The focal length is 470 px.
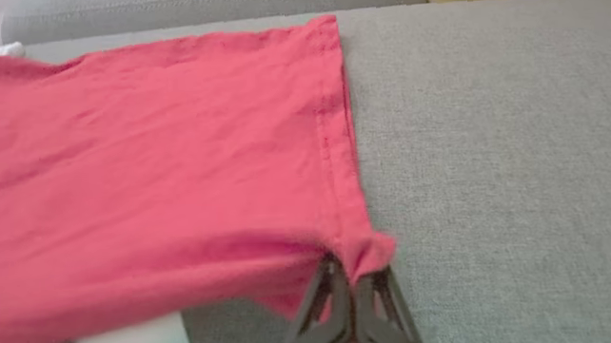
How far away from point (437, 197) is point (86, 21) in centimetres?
54.6

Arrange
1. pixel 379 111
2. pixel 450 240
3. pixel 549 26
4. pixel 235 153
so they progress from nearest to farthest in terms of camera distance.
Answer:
1. pixel 450 240
2. pixel 235 153
3. pixel 379 111
4. pixel 549 26

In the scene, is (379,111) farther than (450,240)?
Yes

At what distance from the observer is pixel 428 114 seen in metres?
0.277

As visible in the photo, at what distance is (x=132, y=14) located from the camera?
0.601 m

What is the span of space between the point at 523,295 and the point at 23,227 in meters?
0.227

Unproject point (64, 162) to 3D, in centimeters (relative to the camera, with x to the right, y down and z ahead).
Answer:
(-12.7, -0.4, 26.2)

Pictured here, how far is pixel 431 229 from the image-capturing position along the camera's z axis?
21.8 centimetres

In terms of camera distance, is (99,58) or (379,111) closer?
(379,111)

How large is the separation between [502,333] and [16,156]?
26.3 cm

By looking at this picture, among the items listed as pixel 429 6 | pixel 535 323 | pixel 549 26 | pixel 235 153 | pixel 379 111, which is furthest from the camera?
pixel 429 6

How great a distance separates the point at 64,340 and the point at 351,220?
0.119 meters

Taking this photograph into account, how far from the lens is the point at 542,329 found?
0.179 metres

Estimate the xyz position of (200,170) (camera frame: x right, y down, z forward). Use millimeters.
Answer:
(-51, 0, 240)

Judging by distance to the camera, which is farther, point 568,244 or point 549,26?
point 549,26

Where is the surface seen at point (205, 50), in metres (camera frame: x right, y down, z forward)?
(-0.069, -0.084, 0.340)

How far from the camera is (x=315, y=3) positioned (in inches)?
22.47

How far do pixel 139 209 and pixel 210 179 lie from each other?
3.5 centimetres

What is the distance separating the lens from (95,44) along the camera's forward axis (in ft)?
1.399

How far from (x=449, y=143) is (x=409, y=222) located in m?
0.061

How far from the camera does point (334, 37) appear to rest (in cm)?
33.1

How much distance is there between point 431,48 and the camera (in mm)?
335

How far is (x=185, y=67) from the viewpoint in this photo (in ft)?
1.076
